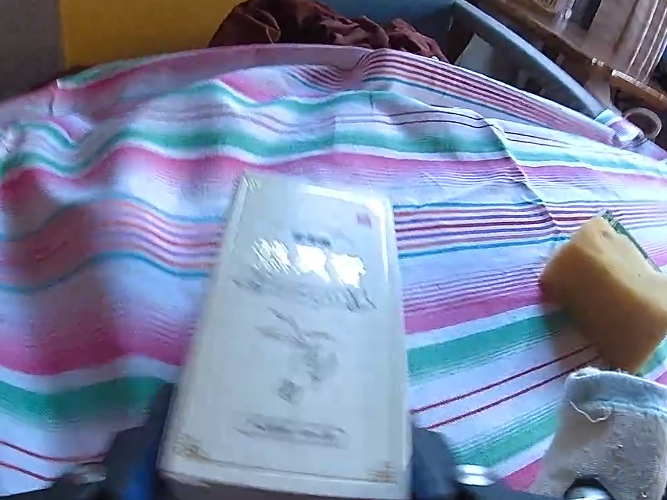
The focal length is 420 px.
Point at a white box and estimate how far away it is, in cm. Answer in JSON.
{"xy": [288, 416], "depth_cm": 8.9}
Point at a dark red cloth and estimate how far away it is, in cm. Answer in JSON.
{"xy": [277, 16], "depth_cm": 41.4}
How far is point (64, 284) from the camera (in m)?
0.15
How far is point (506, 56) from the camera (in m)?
0.58
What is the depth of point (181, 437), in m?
0.08
